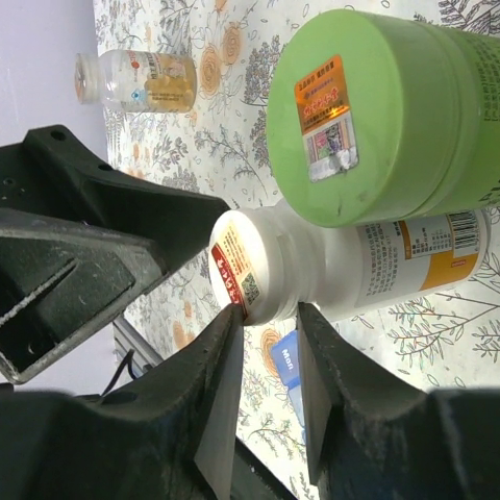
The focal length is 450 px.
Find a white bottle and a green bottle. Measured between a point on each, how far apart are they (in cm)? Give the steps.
White bottle: pixel (352, 270), depth ≈ 14.8 cm
Green bottle: pixel (435, 120), depth ≈ 9.1 cm
Gap across the image ≈ 3.3 cm
Depth gap = 14.8 - 9.1 = 5.7 cm
Distance = sqrt(gap across the image^2 + depth gap^2) = sqrt(3.3^2 + 5.7^2) = 6.6 cm
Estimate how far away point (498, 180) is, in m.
0.115
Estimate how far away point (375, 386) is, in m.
0.078
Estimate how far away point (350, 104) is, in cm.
9.7
